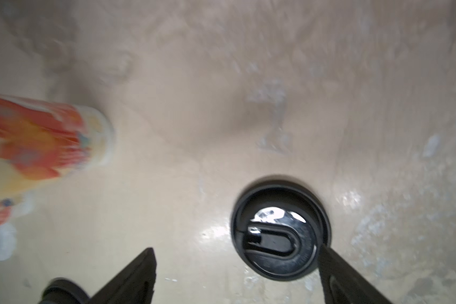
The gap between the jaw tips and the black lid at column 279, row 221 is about 67 millimetres.
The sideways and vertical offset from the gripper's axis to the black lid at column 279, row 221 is 34 millimetres to the right and 25 millimetres down.
